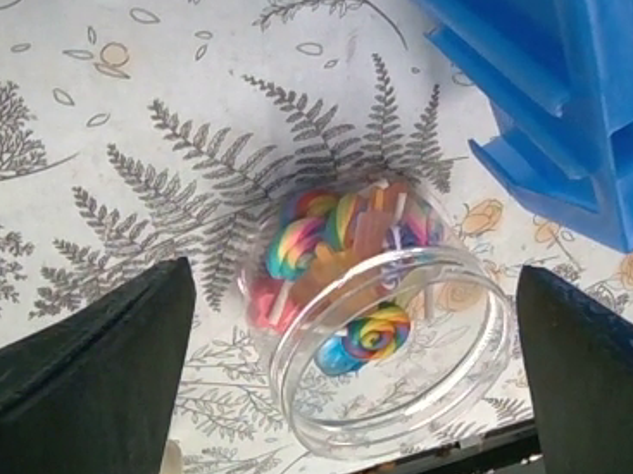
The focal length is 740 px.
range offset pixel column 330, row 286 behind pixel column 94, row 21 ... 0.042 metres
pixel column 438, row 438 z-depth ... 0.397 metres
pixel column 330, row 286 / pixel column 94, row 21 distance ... 0.108 metres
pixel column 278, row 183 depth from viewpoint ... 0.258 metres
